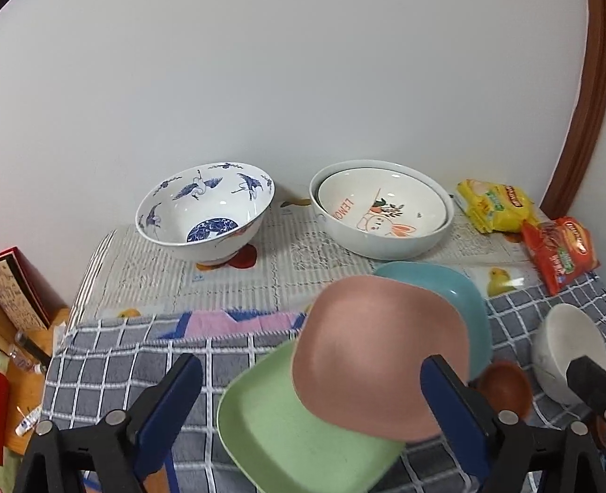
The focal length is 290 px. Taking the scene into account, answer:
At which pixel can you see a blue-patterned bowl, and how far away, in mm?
(206, 210), 416 mm

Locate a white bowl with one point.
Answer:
(567, 351)

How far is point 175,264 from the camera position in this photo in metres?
0.372

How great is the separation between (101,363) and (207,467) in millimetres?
173

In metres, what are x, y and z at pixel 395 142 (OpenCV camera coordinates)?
(0.150, -0.175, 0.441)

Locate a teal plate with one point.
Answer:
(457,299)

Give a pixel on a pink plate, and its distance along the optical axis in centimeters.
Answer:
(372, 356), 23.4 centimeters

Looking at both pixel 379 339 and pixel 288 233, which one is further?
pixel 288 233

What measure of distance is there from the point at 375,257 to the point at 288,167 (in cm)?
20.7

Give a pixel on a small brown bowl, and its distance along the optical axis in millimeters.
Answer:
(506, 389), 211 millimeters

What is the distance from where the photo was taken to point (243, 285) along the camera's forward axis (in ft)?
1.123

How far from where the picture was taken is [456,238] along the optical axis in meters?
0.407

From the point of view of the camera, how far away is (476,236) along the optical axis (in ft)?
1.354

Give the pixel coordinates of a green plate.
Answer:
(297, 440)

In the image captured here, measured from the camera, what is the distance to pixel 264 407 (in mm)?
225

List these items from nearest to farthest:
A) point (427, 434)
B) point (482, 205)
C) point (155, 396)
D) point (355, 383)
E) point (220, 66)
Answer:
point (155, 396) → point (427, 434) → point (355, 383) → point (220, 66) → point (482, 205)

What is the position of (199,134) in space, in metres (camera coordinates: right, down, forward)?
(-0.153, -0.169, 0.388)

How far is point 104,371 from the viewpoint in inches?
9.39

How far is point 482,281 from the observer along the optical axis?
33.4 cm

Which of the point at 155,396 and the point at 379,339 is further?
the point at 379,339

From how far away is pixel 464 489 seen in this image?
15.0cm

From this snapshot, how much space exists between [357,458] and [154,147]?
0.470 m

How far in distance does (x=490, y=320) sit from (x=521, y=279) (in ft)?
0.373
